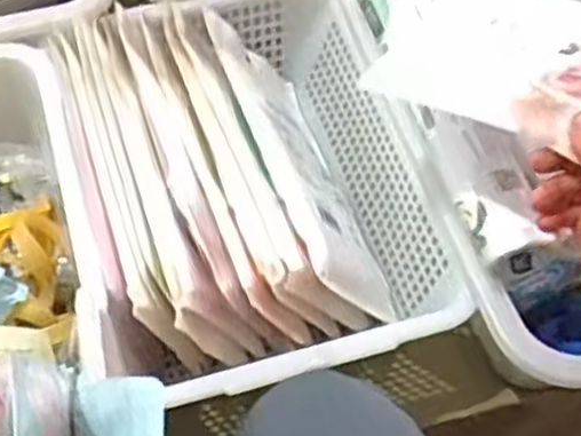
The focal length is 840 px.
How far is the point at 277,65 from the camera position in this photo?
2.801 feet

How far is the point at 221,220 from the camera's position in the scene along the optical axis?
2.060 feet

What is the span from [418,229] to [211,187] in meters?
0.176

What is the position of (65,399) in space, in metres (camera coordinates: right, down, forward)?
(-0.144, 0.116, 0.523)

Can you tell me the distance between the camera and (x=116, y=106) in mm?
659

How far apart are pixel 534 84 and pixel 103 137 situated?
0.313 metres

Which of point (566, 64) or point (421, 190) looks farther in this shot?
point (421, 190)

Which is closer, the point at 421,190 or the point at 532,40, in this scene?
the point at 532,40

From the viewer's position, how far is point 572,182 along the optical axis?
49.6cm

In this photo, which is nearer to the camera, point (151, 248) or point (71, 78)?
point (151, 248)

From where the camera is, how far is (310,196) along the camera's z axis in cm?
66.1

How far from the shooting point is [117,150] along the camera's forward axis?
638 millimetres

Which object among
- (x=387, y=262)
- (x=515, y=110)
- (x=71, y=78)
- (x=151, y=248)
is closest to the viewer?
(x=515, y=110)

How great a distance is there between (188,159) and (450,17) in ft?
0.708

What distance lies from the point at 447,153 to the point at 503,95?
4.14 inches

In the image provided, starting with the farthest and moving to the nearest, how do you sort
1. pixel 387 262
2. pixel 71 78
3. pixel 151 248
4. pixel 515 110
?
pixel 387 262
pixel 71 78
pixel 151 248
pixel 515 110

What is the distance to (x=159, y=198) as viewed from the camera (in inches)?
24.49

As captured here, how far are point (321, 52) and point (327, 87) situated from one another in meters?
0.033

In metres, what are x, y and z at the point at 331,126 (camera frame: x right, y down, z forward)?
(0.037, -0.087, 0.819)

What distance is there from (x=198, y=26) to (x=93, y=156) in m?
0.160

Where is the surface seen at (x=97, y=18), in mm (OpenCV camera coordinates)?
(-160, -164, 696)

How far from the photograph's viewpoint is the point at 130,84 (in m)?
0.676

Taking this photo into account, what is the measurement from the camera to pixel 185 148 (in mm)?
657
